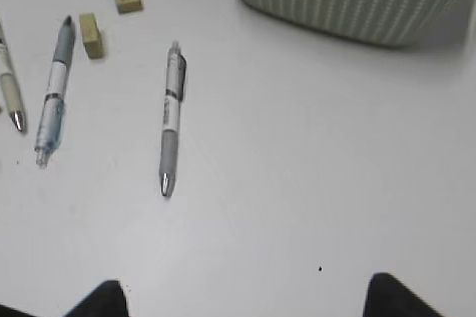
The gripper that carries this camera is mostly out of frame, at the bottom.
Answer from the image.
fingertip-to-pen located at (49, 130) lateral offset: left: 146 mm
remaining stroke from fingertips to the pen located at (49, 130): 271 mm
